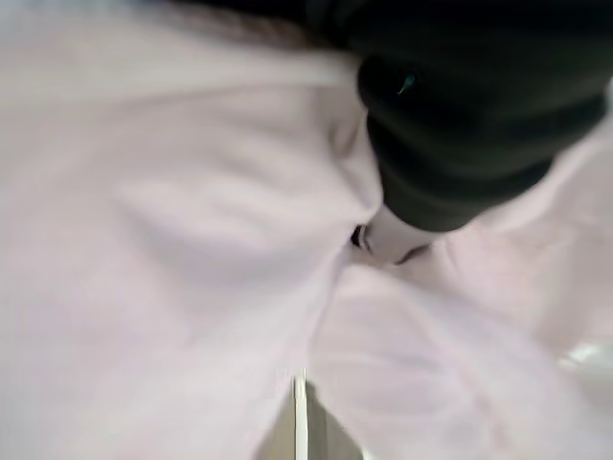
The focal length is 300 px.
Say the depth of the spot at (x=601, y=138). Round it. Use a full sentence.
The spot at (x=601, y=138) appears at a camera distance of 9cm.
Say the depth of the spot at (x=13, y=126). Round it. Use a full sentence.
The spot at (x=13, y=126) appears at a camera distance of 7cm.
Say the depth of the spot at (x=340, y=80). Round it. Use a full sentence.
The spot at (x=340, y=80) appears at a camera distance of 7cm.
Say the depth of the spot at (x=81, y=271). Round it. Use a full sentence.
The spot at (x=81, y=271) appears at a camera distance of 8cm.
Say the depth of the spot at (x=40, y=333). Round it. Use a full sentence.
The spot at (x=40, y=333) appears at a camera distance of 8cm.
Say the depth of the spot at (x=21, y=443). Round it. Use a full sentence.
The spot at (x=21, y=443) appears at a camera distance of 8cm.
